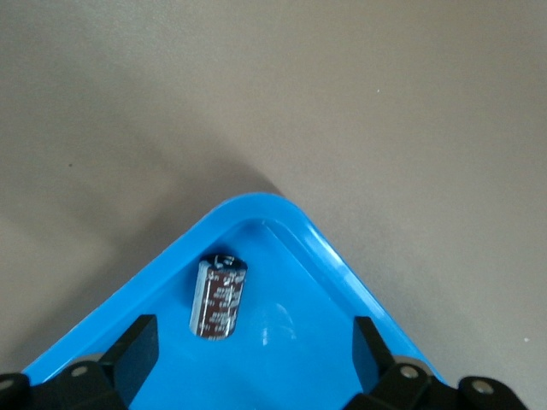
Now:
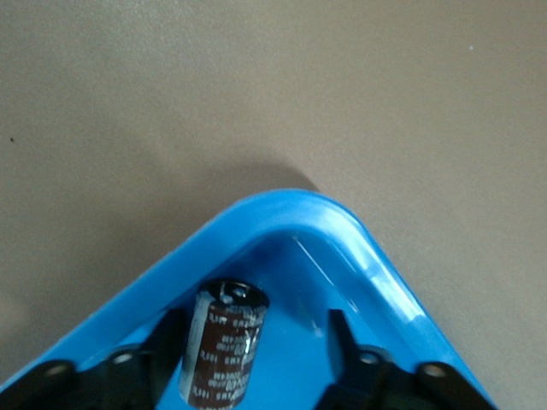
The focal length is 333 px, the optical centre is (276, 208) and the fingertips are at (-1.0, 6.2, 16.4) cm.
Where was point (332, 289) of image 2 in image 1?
[291, 258]
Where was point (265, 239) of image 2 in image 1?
[243, 226]
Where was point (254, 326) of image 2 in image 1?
[238, 282]
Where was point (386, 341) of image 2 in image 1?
[332, 295]
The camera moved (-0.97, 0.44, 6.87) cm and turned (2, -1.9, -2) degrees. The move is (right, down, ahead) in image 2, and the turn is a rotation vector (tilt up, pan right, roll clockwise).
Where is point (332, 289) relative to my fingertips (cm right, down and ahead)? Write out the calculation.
In image 1: (291, 258)
Lens distortion: small
With the camera's turn undone = (291, 258) rotated by (-2, 1.9, 2) degrees = (300, 271)
Shift in x = 300 - 332 = -32 px
Pixels from centre = 300 - 276 = 24 px
Depth = (focal length * move right - pixels from centre * move ahead) / shift = (333 * (-0.97) - 24 * 6.87) / (-32) = (-323.01 - 164.88) / (-32) = -487.89 / (-32) = 15.2 cm
Right of the camera = (x - centre x) * depth / focal length = (332 - 276) * 15.2 / 333 = 2.6 cm
Down from the camera = (y - centre y) * depth / focal length = (289 - 208) * 15.2 / 333 = 3.7 cm
Offset = (right, down, depth) - fingertips = (2.6, 3.7, 15.2) - (-1.0, 6.2, 16.4) = (3.6, -2.5, -1.2) cm
Between the fingers? no
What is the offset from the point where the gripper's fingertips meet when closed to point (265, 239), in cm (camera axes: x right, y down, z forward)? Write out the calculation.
In image 1: (243, 226)
Lens distortion: small
With the camera's turn undone = (243, 226) rotated by (-2, 1.9, 2) degrees = (253, 237)
Shift in x = 253 - 265 = -12 px
Pixels from centre = 253 - 276 = -23 px
Depth = (focal length * move right - pixels from centre * move ahead) / shift = (333 * (-0.97) - (-23) * 6.87) / (-12) = (-323.01 - (-158.01)) / (-12) = -165 / (-12) = 13.8 cm
Right of the camera = (x - centre x) * depth / focal length = (265 - 276) * 13.8 / 333 = -0.5 cm
Down from the camera = (y - centre y) * depth / focal length = (239 - 208) * 13.8 / 333 = 1.3 cm
Offset = (right, down, depth) - fingertips = (-0.5, 1.3, 13.8) - (-1.0, 6.2, 16.4) = (0.5, -4.9, -2.6) cm
Between the fingers? no
